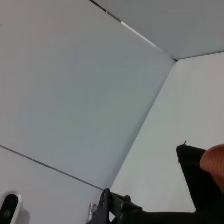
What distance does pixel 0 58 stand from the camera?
0.630 meters

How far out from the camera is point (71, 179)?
0.717 m

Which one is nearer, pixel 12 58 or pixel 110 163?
pixel 12 58

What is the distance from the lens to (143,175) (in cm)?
64.4

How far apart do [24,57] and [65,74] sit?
100mm

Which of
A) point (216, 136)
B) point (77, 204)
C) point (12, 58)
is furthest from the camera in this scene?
point (77, 204)

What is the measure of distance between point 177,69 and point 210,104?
0.668ft

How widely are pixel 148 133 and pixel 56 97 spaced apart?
0.245 m

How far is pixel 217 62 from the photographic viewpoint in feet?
1.973

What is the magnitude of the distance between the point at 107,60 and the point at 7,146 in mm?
316

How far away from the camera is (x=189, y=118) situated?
593mm

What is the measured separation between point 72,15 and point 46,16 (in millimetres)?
61

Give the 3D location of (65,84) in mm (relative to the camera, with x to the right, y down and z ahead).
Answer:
(-112, -67, 686)

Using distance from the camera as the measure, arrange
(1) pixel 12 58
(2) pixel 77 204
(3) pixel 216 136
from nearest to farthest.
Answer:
(3) pixel 216 136 → (1) pixel 12 58 → (2) pixel 77 204

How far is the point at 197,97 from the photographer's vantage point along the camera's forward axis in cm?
60.1

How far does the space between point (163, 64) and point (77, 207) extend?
17.45 inches

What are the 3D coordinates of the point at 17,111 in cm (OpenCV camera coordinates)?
(-21.8, -0.1, 65.5)

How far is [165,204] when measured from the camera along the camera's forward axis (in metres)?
0.541

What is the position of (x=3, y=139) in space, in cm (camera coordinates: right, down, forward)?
(-24.7, 6.4, 65.1)

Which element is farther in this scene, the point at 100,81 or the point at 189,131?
the point at 100,81

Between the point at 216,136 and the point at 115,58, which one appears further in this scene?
the point at 115,58

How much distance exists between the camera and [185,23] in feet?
1.896

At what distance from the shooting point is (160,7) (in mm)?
566
